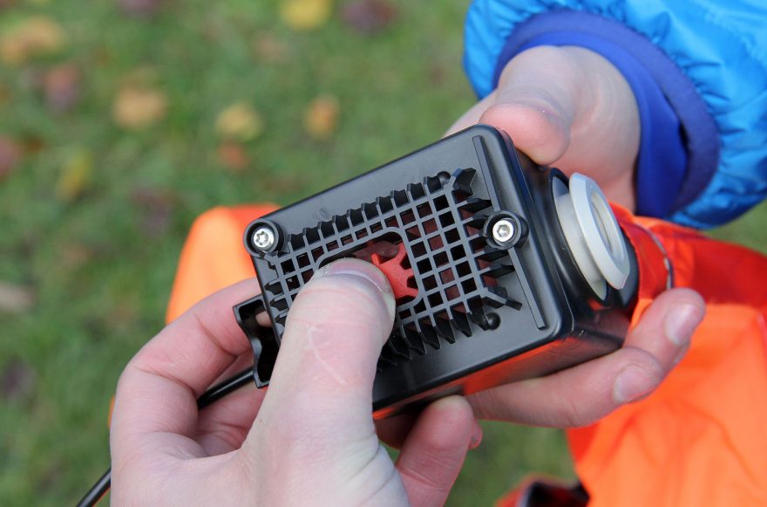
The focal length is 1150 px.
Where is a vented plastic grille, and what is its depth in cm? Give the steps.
Position in the image: (430, 255)
Edges: (268, 260), (508, 260)
Apparent size = 508 - 268 = 240 px
True size ~ 5.3 cm
Depth = focal length * true size / apparent size = 1150 * 5.3 / 240 = 25.4 cm
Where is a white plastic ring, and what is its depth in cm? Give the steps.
Position in the image: (593, 233)
Edges: (570, 176), (616, 288)
Apparent size = sqrt((616 - 570)**2 + (288 - 176)**2) = 121 px
True size ~ 2.8 cm
Depth = focal length * true size / apparent size = 1150 * 2.8 / 121 = 26.6 cm
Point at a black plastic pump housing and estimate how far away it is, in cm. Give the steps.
Position in the image: (454, 269)
Edges: (245, 244), (632, 293)
Apparent size = sqrt((632 - 245)**2 + (293 - 244)**2) = 390 px
True size ~ 8.6 cm
Depth = focal length * true size / apparent size = 1150 * 8.6 / 390 = 25.4 cm
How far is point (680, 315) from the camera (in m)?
0.311
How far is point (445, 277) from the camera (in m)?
0.255
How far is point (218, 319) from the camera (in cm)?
30.5
